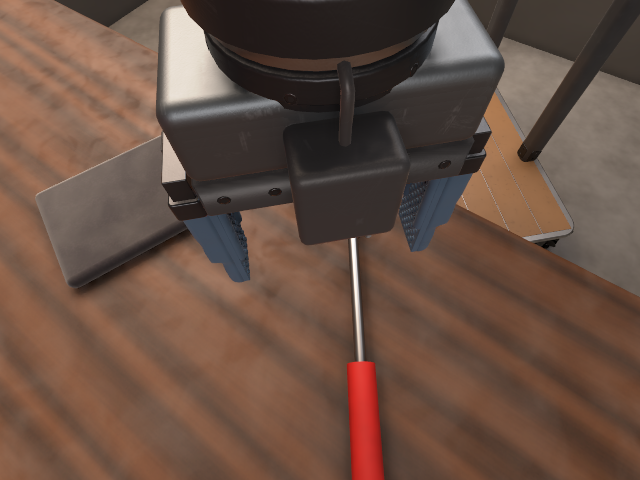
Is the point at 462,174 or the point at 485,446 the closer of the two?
the point at 462,174

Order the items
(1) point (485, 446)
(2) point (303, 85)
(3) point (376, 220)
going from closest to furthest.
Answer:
(2) point (303, 85), (3) point (376, 220), (1) point (485, 446)

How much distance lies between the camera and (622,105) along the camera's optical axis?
150.9 cm

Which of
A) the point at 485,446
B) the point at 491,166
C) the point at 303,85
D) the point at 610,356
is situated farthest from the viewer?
the point at 491,166

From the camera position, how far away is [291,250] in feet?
1.25

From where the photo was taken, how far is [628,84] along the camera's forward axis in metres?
1.56

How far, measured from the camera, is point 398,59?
0.291ft

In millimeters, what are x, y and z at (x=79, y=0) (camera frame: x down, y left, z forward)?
(-1070, 1075, 1694)

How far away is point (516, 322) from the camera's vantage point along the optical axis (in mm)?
340

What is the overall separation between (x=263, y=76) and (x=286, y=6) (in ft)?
0.07

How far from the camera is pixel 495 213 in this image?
1.13m

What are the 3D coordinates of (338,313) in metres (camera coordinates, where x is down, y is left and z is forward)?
(0.068, -0.017, 0.348)

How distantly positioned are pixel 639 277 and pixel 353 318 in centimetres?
127.6

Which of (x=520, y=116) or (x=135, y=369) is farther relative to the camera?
(x=520, y=116)

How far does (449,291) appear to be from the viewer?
0.35 m

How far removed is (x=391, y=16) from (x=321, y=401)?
11.77 inches

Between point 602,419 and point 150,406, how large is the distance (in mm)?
366

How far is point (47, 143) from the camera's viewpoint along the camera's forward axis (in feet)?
1.50

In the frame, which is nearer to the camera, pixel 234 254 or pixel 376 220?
pixel 376 220

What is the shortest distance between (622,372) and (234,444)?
0.33 metres

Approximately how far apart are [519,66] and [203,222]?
188.5cm

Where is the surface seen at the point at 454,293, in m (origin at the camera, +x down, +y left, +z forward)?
(0.050, -0.126, 0.354)

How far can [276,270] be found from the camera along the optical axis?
37.0cm
